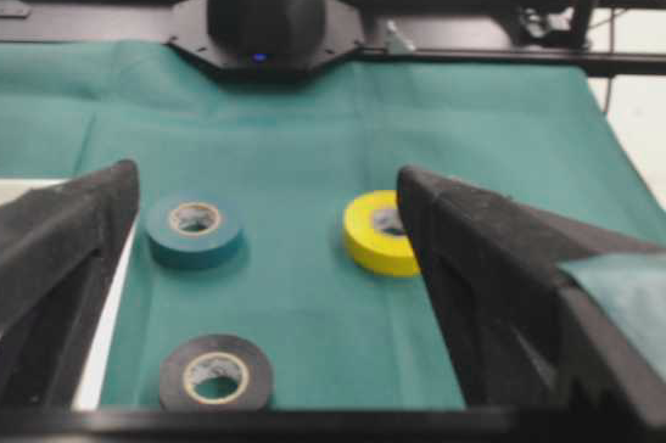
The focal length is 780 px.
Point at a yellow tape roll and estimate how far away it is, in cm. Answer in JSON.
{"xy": [378, 242], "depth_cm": 55.8}
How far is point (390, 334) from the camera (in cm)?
51.3
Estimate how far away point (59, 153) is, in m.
0.656
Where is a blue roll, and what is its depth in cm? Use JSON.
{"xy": [194, 226], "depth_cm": 58.5}
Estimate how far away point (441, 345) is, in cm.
50.7
